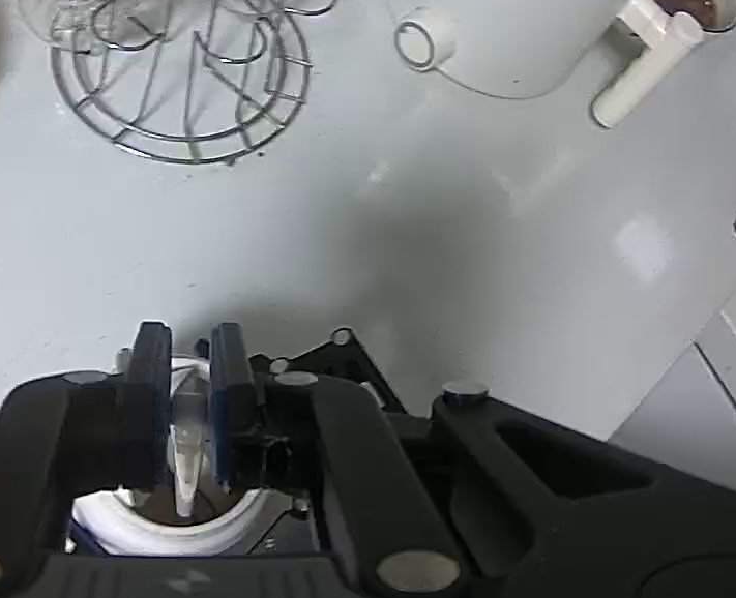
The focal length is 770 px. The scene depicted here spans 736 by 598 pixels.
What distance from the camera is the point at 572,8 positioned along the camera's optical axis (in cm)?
45.8

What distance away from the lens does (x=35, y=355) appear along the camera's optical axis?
391 mm

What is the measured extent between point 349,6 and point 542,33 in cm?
15.1

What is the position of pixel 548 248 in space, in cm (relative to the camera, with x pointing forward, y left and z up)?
(52.4, -12.4, 3.1)

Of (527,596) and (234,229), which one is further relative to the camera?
(234,229)

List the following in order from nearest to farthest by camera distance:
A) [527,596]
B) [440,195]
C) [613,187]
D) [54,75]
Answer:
[527,596]
[54,75]
[440,195]
[613,187]

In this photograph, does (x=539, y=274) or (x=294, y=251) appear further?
(x=539, y=274)

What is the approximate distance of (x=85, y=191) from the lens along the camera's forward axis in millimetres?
431

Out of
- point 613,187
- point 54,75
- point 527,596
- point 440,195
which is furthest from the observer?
point 613,187

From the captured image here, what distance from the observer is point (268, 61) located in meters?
0.502

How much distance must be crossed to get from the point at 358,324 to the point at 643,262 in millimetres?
229

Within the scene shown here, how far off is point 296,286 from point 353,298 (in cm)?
3.5

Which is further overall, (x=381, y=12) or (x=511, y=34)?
(x=381, y=12)

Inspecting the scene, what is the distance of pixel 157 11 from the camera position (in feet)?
1.596

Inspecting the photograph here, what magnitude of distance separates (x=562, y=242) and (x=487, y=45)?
144mm

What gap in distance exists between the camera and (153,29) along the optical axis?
0.481 meters

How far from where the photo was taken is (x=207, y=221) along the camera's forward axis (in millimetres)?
450

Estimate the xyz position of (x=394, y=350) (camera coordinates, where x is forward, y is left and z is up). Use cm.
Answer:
(46.1, -1.6, -3.0)

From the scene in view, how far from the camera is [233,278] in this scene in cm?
44.4

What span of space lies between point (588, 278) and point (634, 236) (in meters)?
0.061

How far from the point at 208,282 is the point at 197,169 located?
0.075 meters

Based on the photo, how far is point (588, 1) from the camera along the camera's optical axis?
451 millimetres

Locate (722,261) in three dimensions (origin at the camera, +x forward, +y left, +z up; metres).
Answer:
(0.577, -0.286, 0.019)
